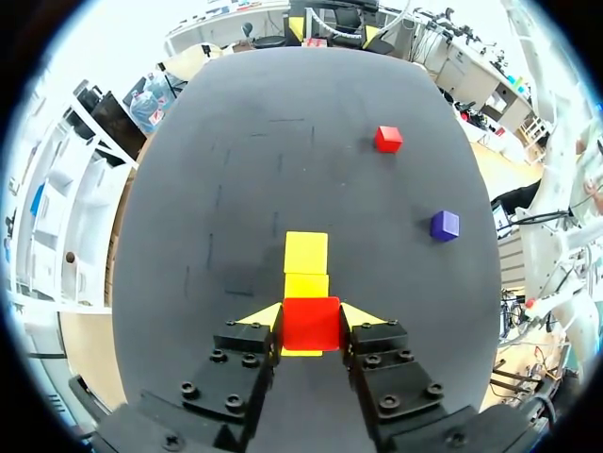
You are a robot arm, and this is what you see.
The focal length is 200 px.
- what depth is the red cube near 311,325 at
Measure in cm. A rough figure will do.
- 10 centimetres
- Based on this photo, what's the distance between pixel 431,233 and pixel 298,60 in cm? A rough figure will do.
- 49 centimetres
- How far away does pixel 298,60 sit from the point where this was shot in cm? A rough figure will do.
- 36 centimetres
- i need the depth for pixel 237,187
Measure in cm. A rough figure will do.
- 26 centimetres
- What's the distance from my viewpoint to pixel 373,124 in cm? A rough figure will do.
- 29 centimetres
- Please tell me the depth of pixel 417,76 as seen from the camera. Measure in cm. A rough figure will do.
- 37 centimetres
